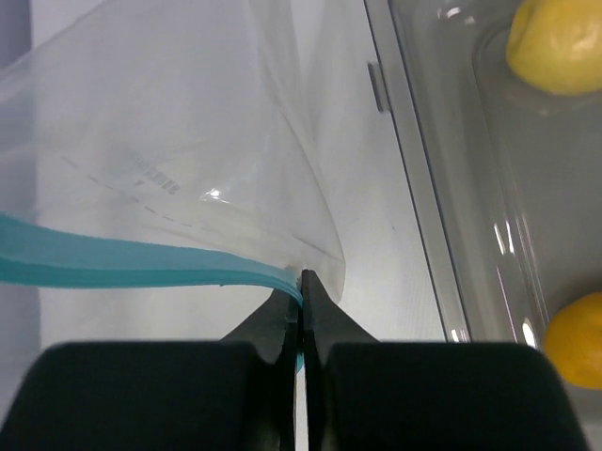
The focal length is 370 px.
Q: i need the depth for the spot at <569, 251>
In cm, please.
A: 28.3 centimetres
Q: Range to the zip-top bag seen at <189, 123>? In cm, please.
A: 46.5 centimetres
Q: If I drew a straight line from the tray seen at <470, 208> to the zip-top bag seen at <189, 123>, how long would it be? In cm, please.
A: 34.5 centimetres
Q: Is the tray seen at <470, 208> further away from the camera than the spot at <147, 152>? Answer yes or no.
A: No
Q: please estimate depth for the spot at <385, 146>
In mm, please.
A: 336 millimetres
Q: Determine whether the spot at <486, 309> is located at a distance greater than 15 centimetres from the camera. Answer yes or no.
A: Yes
